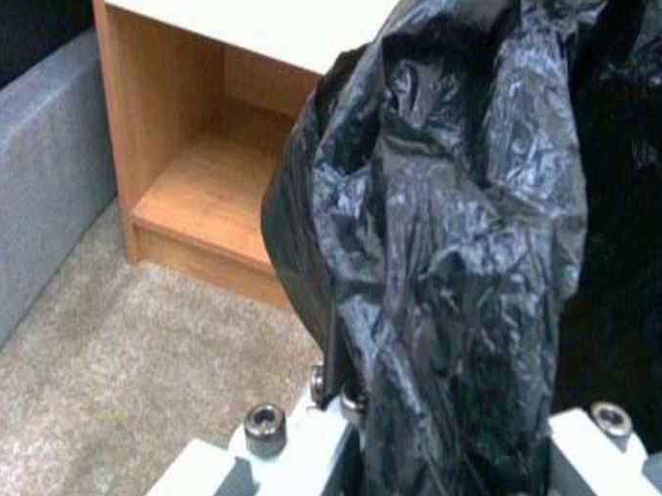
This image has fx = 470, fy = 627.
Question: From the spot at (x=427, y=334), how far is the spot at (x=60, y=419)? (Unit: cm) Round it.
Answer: 56 centimetres

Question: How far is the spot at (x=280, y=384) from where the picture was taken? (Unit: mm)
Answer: 604 millimetres

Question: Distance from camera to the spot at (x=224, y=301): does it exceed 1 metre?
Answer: No

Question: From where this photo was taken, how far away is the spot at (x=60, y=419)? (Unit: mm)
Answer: 534 millimetres

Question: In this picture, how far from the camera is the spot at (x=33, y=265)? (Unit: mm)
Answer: 605 millimetres

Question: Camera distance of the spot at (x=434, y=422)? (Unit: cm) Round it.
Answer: 9 centimetres

